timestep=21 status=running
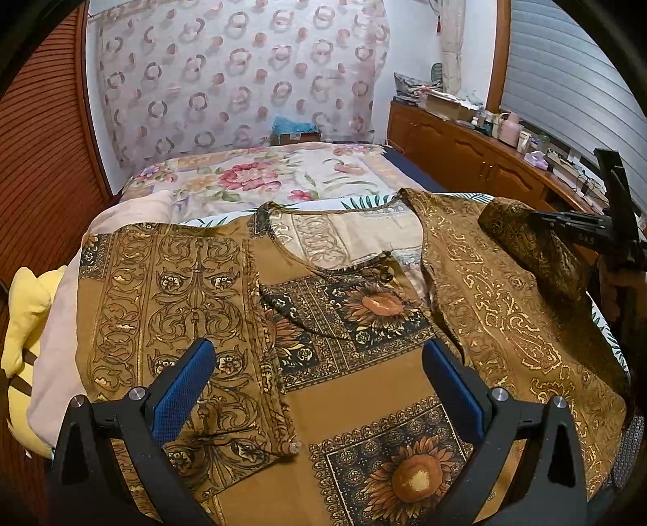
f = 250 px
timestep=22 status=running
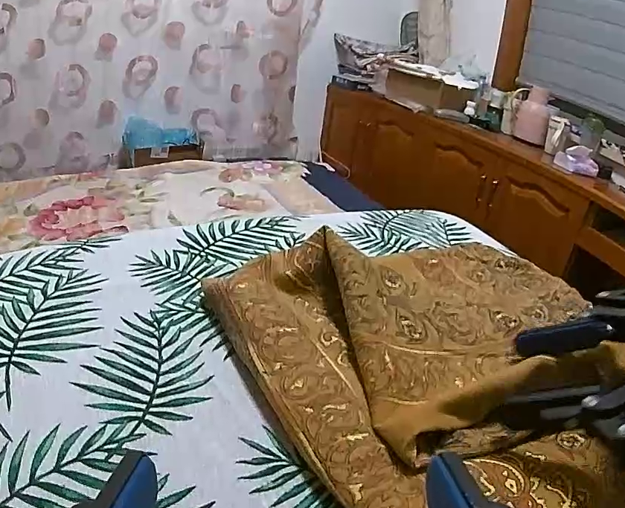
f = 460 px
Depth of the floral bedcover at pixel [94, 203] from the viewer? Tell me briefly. The floral bedcover at pixel [94, 203] sits about 107.3 centimetres away.
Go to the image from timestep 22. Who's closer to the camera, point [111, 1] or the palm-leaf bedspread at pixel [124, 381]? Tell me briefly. Should be the palm-leaf bedspread at pixel [124, 381].
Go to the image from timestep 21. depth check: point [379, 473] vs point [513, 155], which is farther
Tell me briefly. Point [513, 155].
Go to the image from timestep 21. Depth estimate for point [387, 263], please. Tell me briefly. I'd estimate 20.8 centimetres.
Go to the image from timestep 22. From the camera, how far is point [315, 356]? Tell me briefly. Close to 23.7 centimetres.
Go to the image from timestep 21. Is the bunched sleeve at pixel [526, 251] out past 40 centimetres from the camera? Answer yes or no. no
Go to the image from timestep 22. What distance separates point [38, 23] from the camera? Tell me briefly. Around 139.8 centimetres.
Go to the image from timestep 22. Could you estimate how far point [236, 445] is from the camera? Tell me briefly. Its depth is about 19.7 centimetres.
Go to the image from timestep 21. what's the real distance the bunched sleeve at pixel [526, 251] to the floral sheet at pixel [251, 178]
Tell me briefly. Around 90.4 centimetres, point to point.
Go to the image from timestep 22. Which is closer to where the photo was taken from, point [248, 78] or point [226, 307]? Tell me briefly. Looks like point [226, 307].
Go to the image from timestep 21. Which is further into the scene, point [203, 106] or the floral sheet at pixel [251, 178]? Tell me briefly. Point [203, 106] is farther.
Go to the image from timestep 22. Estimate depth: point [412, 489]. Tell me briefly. It's roughly 16.8 centimetres from the lens.
